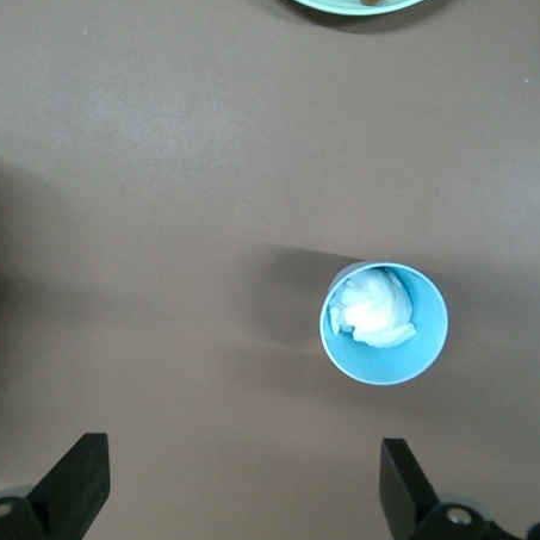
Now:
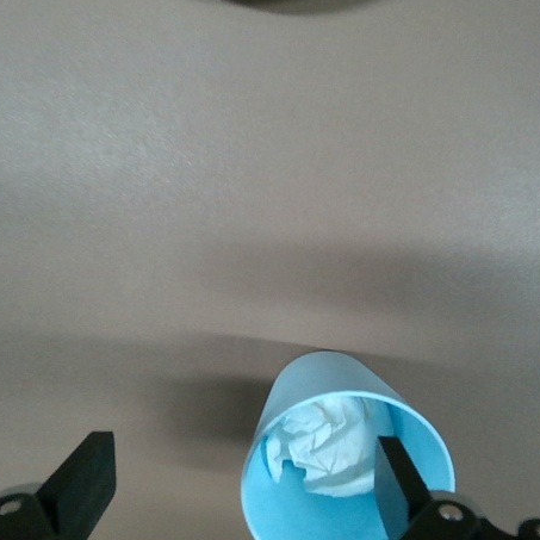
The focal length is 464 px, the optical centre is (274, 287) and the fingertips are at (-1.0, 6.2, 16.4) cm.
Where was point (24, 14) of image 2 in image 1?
[181, 30]
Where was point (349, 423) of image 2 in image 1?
[383, 299]
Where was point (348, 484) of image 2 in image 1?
[381, 334]
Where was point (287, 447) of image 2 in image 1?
[343, 312]
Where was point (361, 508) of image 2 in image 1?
[389, 354]
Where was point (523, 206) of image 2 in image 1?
[508, 167]
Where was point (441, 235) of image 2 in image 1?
[451, 185]
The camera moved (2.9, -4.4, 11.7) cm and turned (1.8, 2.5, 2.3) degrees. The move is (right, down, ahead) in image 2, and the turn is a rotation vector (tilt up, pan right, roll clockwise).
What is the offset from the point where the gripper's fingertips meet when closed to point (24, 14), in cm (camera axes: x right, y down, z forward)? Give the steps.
Match in image 1: (181, 30)
Lens distortion: small
Without the rotation = (181, 30) rotated by (-1.8, -2.5, -2.3) degrees = (152, 51)
Disparity in x = 152 − 24 = 128 px
Pixels from centre = 152 − 274 = -122 px
Depth = (focal length × move right − pixels from centre × move ahead) ÷ disparity = (464 × 2.9 − (-122) × 11.7) ÷ 128 = (1345.6 − (-1427.4)) ÷ 128 = 2773 ÷ 128 = 21.7 cm
Right of the camera ≈ -11.8 cm
Down from the camera ≈ -12.9 cm
Offset = (right, down, depth) − fingertips = (-11.8, -12.9, 21.7) − (-1.0, 6.2, 16.4) = (-10.8, -19.1, 5.3) cm
Between the fingers? no
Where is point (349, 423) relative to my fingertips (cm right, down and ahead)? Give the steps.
Match in image 1: (383, 299)
Lens distortion: small
Without the rotation = (383, 299) rotated by (-1.8, -2.5, -2.3) degrees = (363, 309)
Disparity in y = 309 − 423 = -114 px
Pixels from centre = 309 − 287 = 22 px
Depth = (focal length × move down − pixels from centre × move ahead) ÷ disparity = (464 × (-4.4) − 22 × 11.7) ÷ (-114) = (-2041.6 − 257.4) ÷ (-114) = -2299 ÷ (-114) = 20.2 cm
Right of the camera = (x − centre x) × depth ÷ focal length = (349 − 274) × 20.2 ÷ 464 = 3.3 cm
Down from the camera = (y − centre y) × depth ÷ focal length = (423 − 287) × 20.2 ÷ 464 = 5.9 cm
Offset = (right, down, depth) − fingertips = (3.3, 5.9, 20.2) − (-1.0, 6.2, 16.4) = (4.3, -0.3, 3.8) cm
Between the fingers? no
